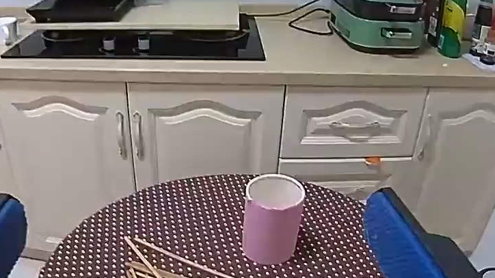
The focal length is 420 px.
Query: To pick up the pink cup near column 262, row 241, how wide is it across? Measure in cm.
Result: 7.6 cm
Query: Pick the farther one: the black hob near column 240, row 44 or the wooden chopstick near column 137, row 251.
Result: The black hob
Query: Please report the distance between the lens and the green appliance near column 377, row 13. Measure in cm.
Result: 108.0 cm
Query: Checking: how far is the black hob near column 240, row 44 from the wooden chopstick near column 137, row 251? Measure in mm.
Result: 747 mm
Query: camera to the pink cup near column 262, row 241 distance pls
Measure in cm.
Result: 53.6 cm
